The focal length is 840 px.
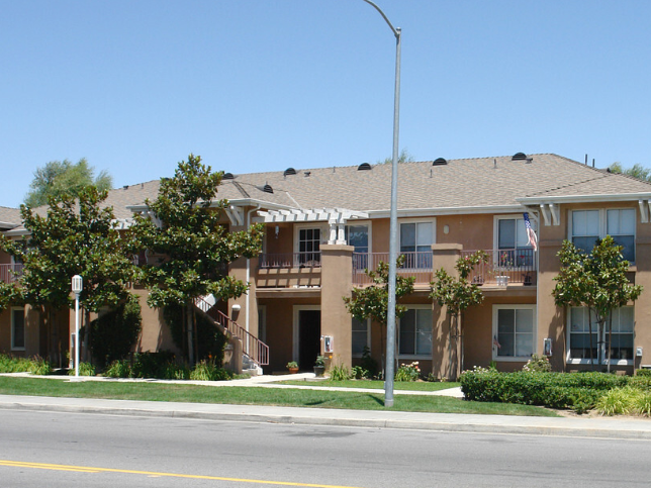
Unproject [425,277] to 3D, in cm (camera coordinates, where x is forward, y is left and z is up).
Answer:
(2714, -321, -108)

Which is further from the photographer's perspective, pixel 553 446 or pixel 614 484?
pixel 553 446

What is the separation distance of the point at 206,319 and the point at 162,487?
17527 millimetres

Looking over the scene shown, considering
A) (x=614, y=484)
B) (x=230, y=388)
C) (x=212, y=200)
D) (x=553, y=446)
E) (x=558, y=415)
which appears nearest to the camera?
(x=614, y=484)

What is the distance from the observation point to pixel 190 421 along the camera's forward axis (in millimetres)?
17109

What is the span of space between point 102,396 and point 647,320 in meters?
14.9

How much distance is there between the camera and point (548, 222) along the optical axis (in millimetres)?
24547

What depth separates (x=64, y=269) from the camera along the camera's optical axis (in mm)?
27172

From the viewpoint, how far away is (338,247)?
87.9ft

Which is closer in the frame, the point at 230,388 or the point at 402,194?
the point at 230,388

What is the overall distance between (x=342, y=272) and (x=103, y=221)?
8292mm

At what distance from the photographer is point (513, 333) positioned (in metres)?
26.7

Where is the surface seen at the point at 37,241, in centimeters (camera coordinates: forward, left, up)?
(2800, 957, 7)

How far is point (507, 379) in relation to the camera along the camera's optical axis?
1886 centimetres

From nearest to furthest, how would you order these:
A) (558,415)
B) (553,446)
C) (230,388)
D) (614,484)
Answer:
(614,484), (553,446), (558,415), (230,388)

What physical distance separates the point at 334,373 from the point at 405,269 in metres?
4.25

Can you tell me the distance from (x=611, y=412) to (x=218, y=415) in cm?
799

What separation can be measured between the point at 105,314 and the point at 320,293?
301 inches

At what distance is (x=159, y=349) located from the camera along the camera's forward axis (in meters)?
27.8

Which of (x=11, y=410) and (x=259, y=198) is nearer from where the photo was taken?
(x=11, y=410)

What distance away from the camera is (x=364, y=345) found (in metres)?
28.8

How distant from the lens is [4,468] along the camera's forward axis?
1088cm

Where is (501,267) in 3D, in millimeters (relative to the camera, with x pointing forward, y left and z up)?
(26031, -5459, -720)
